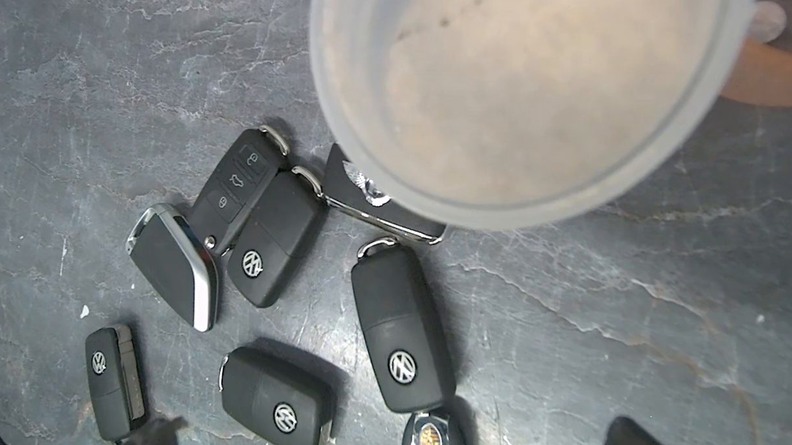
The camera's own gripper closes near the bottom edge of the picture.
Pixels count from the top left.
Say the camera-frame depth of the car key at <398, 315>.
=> Roughly 18.6 centimetres.
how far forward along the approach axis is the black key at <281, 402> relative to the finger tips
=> Roughly 8.1 centimetres.
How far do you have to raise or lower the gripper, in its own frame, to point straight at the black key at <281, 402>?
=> 9.5 centimetres down.
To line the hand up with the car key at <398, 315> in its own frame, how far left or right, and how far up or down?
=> 0.2 centimetres right, then 4.3 centimetres down.
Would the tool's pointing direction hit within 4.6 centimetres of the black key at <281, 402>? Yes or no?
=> No.
